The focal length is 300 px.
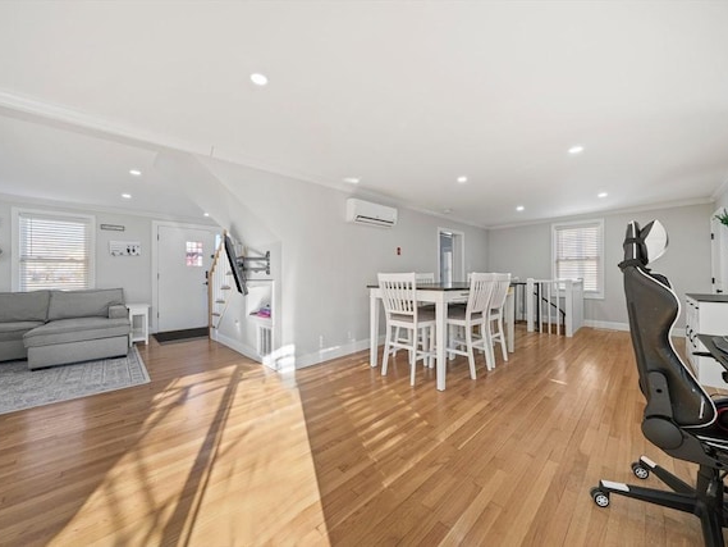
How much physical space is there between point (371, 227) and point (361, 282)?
2.75ft

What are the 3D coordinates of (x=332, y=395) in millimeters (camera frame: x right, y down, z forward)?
(-285, 1107, 2719)

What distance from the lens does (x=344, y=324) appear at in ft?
13.2

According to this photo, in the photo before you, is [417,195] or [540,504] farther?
[417,195]

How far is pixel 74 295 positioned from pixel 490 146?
5.81 m

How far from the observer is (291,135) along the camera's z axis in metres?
2.58

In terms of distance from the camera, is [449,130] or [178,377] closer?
[449,130]

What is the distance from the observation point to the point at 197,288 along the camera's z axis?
5.96 meters

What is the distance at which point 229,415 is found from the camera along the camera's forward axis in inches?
94.1

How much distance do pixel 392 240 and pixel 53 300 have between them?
4898 mm

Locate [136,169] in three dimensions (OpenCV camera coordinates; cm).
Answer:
(-251, -115, 336)

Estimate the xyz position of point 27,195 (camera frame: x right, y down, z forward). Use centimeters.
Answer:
(-471, -110, 432)

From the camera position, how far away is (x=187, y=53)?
1641 mm

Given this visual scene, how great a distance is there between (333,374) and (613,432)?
240cm

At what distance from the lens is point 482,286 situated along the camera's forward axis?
3125mm

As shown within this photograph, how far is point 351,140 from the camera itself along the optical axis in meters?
2.66

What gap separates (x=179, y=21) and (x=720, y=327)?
4665 millimetres

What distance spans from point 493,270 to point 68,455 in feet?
24.1

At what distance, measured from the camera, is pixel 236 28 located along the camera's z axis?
147 cm

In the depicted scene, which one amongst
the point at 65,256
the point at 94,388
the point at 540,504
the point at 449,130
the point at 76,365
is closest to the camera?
the point at 540,504

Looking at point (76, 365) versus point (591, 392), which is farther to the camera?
point (76, 365)

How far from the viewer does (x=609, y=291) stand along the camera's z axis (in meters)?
5.51

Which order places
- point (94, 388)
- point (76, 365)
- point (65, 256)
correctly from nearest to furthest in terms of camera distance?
point (94, 388) → point (76, 365) → point (65, 256)
